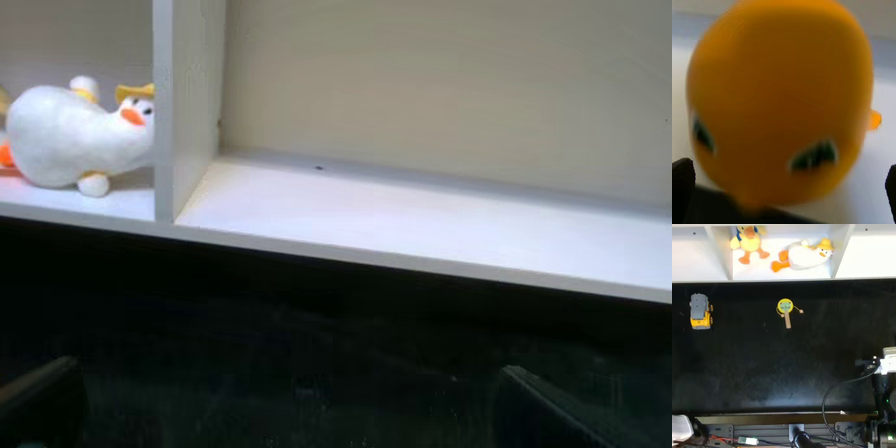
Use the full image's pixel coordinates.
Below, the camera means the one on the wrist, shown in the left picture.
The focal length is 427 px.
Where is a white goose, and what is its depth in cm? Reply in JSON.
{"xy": [77, 136], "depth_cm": 30.5}
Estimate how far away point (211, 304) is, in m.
0.372
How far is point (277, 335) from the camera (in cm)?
34.7
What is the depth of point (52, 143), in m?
0.304
